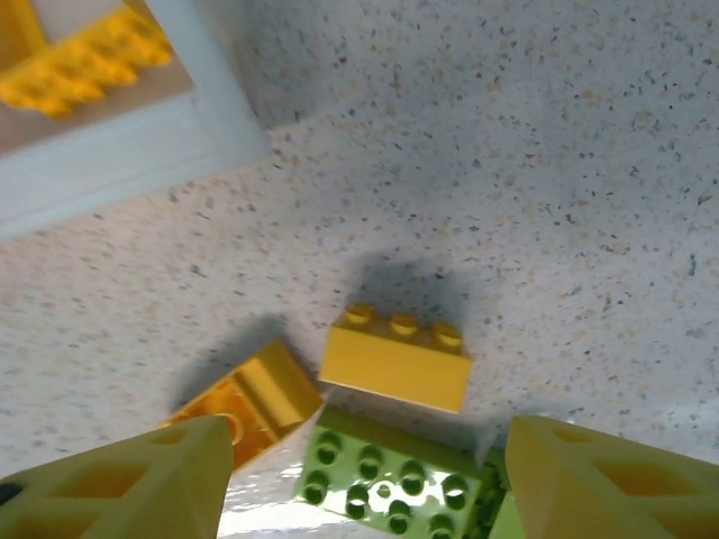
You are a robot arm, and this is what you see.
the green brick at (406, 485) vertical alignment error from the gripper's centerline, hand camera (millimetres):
65 down
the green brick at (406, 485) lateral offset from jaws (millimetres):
15 right
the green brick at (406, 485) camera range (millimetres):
157
